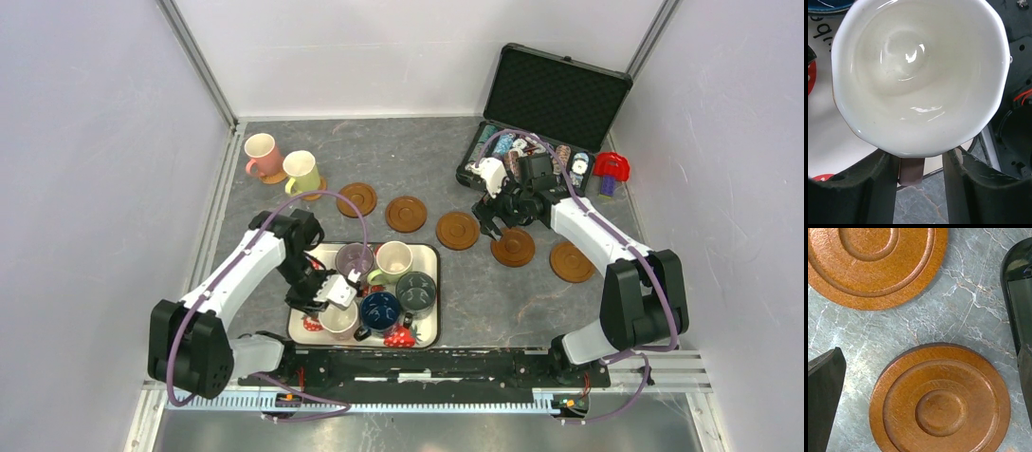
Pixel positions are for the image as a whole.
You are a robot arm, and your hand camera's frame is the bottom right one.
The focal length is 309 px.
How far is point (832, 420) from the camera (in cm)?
13.1
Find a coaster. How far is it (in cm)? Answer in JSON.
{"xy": [940, 410], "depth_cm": 24.2}
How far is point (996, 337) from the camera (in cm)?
23.9
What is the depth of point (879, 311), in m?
0.231
